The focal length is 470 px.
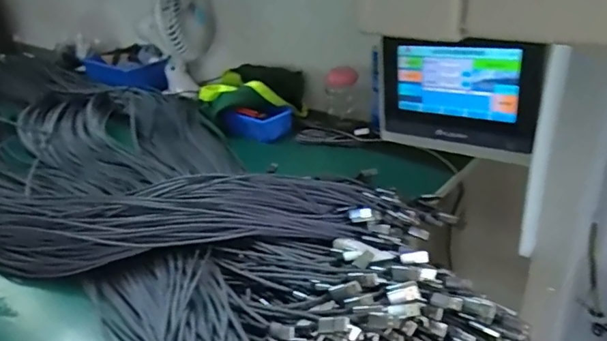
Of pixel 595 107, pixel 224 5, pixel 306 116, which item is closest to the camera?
pixel 595 107

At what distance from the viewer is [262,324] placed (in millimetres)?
455

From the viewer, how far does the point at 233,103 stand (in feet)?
3.352

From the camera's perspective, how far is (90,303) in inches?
23.30

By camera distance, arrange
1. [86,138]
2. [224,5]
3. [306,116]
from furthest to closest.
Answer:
[224,5] > [306,116] > [86,138]

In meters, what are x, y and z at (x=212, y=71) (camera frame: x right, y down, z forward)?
(-0.340, -0.370, 1.755)

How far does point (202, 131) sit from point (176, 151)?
0.227ft

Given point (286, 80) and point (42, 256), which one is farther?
point (286, 80)

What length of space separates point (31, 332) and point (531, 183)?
0.606 m

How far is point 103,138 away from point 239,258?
59.6cm

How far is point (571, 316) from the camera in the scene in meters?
0.697

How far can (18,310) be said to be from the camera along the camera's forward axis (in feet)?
1.990

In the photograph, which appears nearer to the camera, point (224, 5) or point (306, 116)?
point (306, 116)

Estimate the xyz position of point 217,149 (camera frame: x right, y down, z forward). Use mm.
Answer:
(-189, -46, 1032)

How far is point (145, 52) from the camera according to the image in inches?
59.32

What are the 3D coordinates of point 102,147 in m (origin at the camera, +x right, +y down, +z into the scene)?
(-0.436, -0.050, 1.022)

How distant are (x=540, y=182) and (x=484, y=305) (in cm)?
14.2

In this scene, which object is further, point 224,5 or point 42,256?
point 224,5

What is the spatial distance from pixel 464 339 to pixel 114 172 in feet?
2.253

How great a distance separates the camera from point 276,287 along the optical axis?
1.755ft

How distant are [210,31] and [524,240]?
0.987m

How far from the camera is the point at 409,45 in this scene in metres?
0.619

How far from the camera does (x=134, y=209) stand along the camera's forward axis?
0.642 meters
